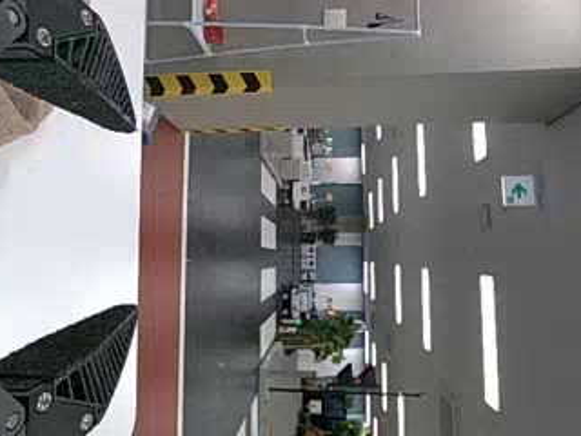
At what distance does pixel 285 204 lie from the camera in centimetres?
963.5

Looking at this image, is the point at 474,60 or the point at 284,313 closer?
the point at 474,60

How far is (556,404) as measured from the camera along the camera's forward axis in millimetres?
2775

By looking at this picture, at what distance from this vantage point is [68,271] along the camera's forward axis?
1.465 ft

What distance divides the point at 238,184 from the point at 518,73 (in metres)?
3.59

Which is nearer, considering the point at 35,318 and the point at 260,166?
the point at 35,318

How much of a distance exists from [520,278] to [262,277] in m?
4.30

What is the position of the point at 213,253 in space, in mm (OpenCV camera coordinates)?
(-772, 354, 3938)

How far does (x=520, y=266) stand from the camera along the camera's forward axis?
129.33 inches

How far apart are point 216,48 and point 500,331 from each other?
3449mm

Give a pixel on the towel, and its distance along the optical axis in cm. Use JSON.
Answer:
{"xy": [2, 113], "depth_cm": 34.0}

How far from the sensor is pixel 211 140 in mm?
3925

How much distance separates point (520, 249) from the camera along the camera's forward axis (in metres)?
3.28

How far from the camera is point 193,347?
328.3cm

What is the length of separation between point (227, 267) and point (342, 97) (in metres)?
2.66

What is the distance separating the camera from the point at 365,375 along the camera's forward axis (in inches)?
252.33

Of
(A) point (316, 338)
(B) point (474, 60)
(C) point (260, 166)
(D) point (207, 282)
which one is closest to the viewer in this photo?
(B) point (474, 60)

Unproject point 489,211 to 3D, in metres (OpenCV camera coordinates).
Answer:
(1.959, -0.062, 3.884)
